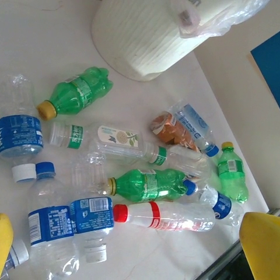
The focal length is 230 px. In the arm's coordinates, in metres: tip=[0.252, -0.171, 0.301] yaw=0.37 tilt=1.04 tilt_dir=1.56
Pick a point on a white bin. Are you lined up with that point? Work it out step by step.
White bin: at (139, 41)
Going straight down, the gripper lands at: (18, 246)
Gap right in the image ≈ 0.141 m
Gap up in the image ≈ 0.369 m
Image right, in the arm's axes = (cos(yaw), sin(yaw)) = (cos(0.37), sin(0.37)) = (0.932, 0.362)
Image up, in the arm's axes = (-sin(yaw), cos(yaw)) = (-0.362, 0.932)
Move = gap right · image right + gap up · image up = 0.141 · (0.932, 0.362) + 0.369 · (-0.362, 0.932) = (-0.002, 0.395) m
Target = tip + move = (0.252, -0.171) + (-0.002, 0.395) = (0.250, 0.224) m
Distance to move = √((-0.002)² + 0.395²) = 0.395 m
Lined up (within 0.02 m)? 0.395 ≥ 0.02, so no
